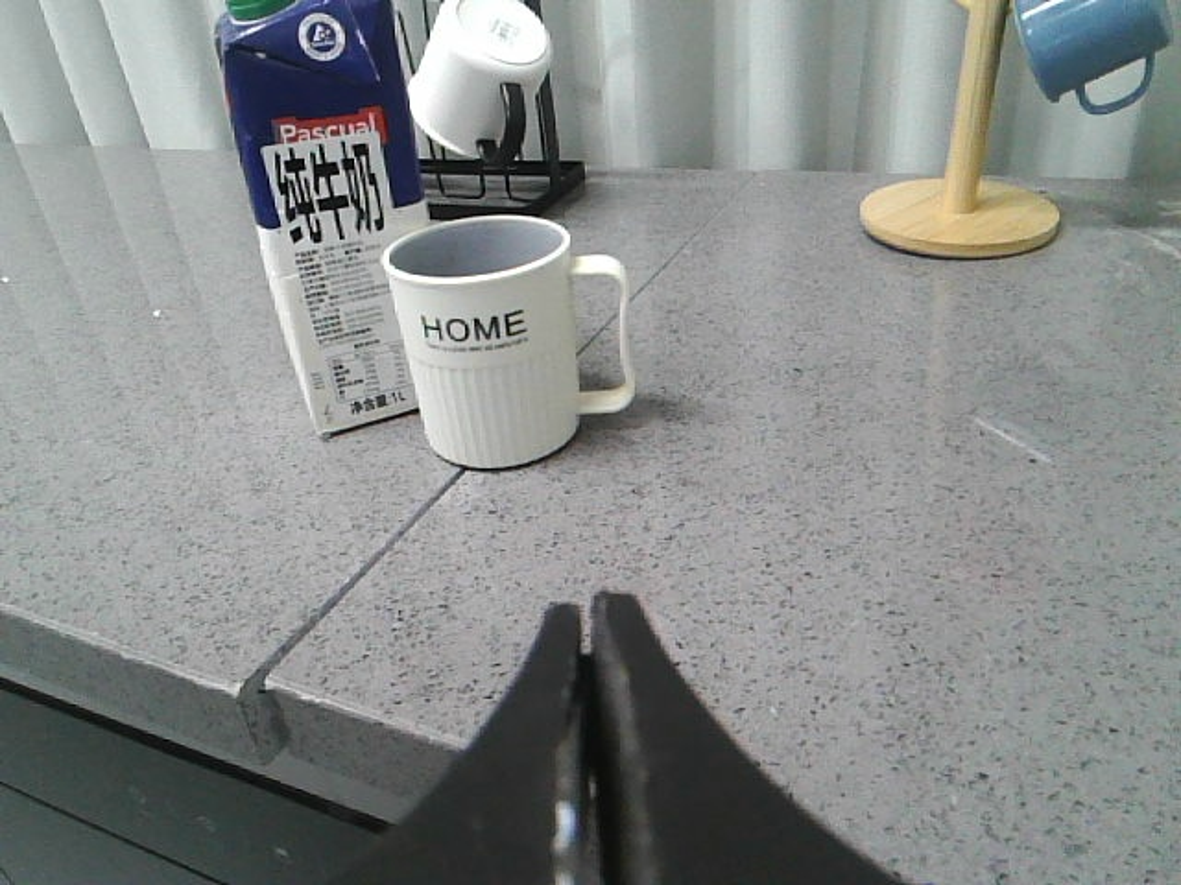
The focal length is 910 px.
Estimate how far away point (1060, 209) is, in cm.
64.3
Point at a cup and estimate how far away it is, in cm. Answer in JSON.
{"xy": [482, 290], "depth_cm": 37.0}
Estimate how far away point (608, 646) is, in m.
0.099
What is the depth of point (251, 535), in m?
0.395
